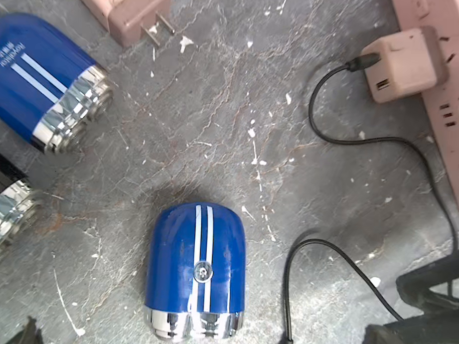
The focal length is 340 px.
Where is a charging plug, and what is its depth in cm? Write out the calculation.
Position in the image: (411, 68)
Edges: (394, 33), (413, 93)
Apparent size = √((413 - 394)² + (93 - 33)²) = 63 px
Physical size ≈ 4.0 cm
Distance from the camera = focal length × physical size / apparent size = 340 × 4.0 / 63 = 21.6 cm
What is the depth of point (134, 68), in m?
0.217
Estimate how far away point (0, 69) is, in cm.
17.0
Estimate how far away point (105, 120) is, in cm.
21.0
